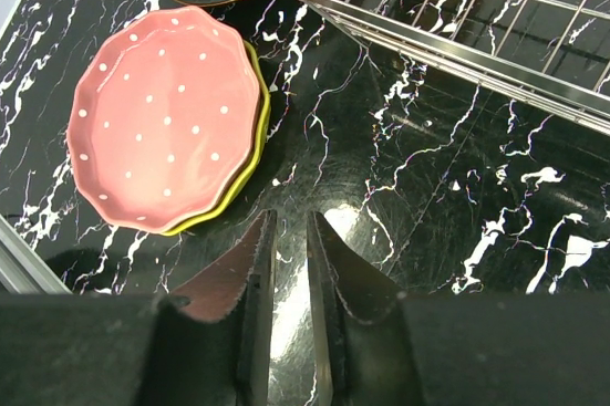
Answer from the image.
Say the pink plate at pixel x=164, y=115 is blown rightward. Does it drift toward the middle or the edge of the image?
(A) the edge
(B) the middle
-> (B) the middle
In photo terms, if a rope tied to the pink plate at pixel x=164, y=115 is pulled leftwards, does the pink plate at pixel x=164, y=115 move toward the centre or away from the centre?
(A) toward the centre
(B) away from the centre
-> (B) away from the centre
